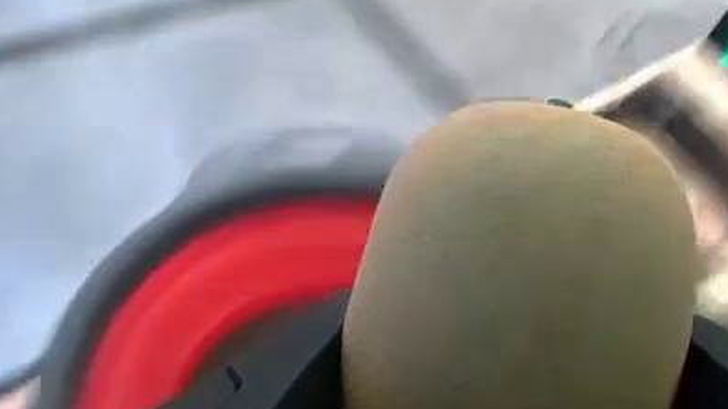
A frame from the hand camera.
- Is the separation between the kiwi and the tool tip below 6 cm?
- Yes.
